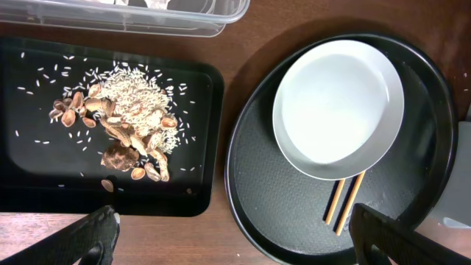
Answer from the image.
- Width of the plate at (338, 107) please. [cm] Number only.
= 18.8
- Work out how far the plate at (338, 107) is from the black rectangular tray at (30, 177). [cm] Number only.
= 41.5
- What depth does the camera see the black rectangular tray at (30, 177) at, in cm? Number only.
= 29.4
